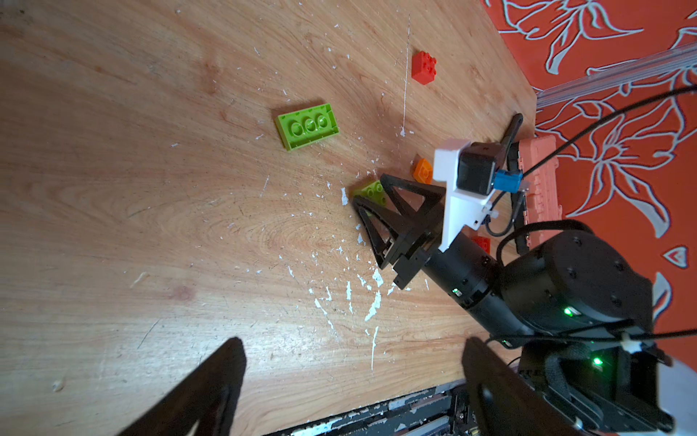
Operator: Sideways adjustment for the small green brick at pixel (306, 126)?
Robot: Left 4.6 centimeters
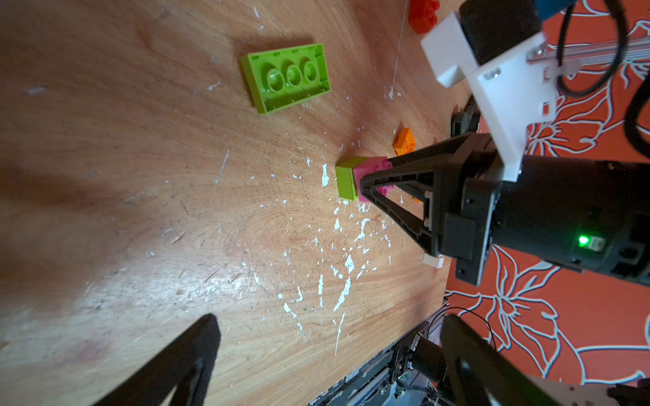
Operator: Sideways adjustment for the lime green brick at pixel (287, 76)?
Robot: Left 2.7 centimeters
